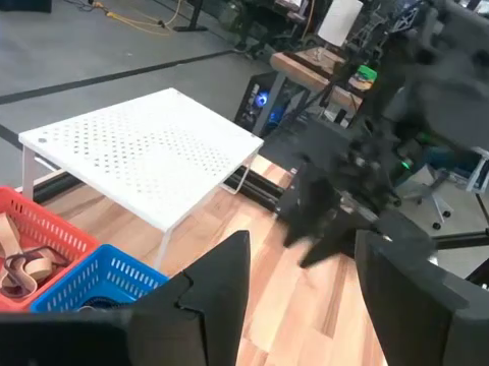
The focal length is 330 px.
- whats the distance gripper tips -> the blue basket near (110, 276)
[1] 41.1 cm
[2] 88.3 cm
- 1
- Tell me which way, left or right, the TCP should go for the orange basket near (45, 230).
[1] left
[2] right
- 1
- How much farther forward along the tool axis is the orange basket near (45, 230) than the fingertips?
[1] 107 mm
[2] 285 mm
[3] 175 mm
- 2
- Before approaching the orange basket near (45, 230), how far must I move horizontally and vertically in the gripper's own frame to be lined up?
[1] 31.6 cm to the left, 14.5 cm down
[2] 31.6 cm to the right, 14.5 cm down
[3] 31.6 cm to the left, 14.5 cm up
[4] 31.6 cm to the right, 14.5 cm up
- 1
